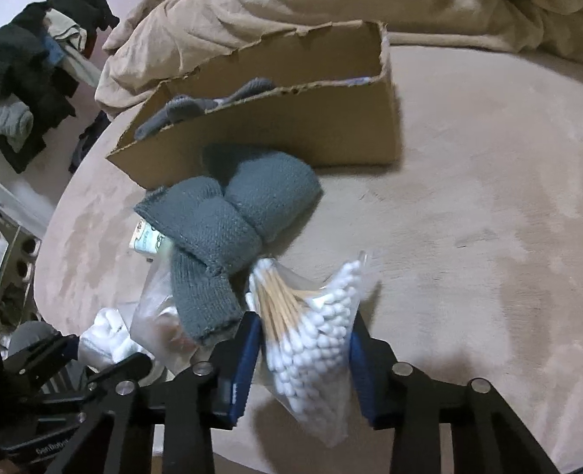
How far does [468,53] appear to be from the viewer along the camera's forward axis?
0.220 meters

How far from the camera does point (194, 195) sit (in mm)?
152

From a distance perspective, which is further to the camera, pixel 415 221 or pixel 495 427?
pixel 415 221

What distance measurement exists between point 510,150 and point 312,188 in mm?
154

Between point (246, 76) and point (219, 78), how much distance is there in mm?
33

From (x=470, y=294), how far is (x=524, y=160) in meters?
0.115

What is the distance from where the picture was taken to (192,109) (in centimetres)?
14.4

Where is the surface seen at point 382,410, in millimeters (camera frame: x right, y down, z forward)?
(25, 48, 60)

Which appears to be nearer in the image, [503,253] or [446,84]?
[503,253]

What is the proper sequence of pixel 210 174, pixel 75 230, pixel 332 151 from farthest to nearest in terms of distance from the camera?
pixel 75 230, pixel 210 174, pixel 332 151

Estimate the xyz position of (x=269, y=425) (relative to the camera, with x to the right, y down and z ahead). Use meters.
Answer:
(-0.014, 0.109, 0.127)

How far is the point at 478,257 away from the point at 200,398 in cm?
14.6

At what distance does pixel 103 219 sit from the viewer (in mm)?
285

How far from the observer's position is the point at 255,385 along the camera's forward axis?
141 millimetres

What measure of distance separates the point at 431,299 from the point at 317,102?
0.122 m

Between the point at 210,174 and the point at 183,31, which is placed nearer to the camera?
the point at 210,174

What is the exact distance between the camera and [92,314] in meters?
0.222

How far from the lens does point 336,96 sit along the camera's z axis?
127mm

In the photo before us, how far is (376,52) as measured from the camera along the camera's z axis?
18.9 cm

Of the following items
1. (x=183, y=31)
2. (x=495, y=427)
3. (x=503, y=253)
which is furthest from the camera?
(x=183, y=31)

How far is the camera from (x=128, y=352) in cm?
14.7

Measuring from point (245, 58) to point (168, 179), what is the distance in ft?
0.467

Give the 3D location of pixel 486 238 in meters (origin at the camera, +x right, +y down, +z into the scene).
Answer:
(0.111, 0.000, 0.124)
